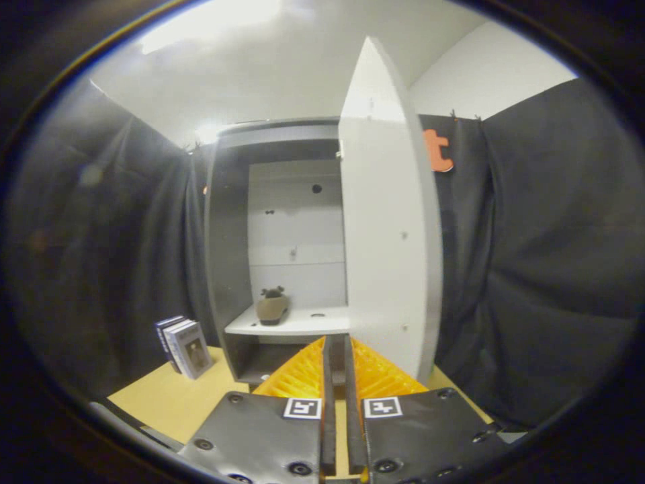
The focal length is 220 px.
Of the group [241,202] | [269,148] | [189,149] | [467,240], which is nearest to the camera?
[269,148]

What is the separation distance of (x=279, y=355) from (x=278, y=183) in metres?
0.712

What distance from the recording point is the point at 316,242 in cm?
78.1

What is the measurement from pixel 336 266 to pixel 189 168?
123.3cm

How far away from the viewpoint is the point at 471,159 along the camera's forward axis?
2.776ft

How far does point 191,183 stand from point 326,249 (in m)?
1.015

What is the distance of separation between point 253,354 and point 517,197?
4.247 ft

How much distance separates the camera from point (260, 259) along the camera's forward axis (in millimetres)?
778

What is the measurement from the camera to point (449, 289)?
2.941ft

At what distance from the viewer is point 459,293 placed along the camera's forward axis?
0.889 meters

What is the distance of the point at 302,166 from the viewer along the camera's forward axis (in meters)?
0.802

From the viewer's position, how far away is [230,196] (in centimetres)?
61.6

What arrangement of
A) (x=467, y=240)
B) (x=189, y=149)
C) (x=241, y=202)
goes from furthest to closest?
(x=189, y=149) > (x=467, y=240) > (x=241, y=202)

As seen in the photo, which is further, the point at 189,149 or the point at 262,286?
the point at 189,149

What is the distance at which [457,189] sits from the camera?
0.884 m

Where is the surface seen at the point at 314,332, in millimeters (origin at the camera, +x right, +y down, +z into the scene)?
(-22, 244, 481)

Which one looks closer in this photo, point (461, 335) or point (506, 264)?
point (506, 264)

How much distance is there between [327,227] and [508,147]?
3.231ft

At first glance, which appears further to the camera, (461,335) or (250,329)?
(461,335)

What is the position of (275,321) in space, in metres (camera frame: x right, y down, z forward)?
(-0.122, 0.230, 0.518)

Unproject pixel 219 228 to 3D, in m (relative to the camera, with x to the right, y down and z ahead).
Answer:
(-0.270, -0.041, 0.533)

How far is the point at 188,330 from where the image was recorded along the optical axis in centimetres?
63.1

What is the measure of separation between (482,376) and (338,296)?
994mm
